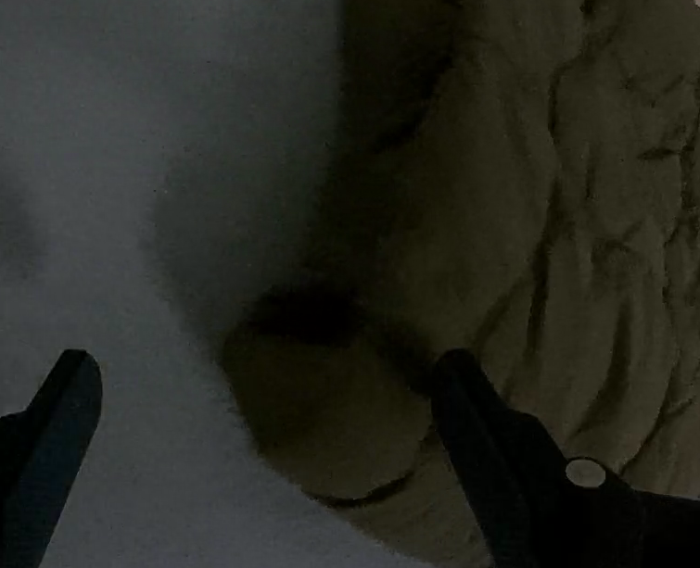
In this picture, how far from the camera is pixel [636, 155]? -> 0.215m
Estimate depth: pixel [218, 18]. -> 0.199m
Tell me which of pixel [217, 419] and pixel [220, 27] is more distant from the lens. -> pixel [220, 27]
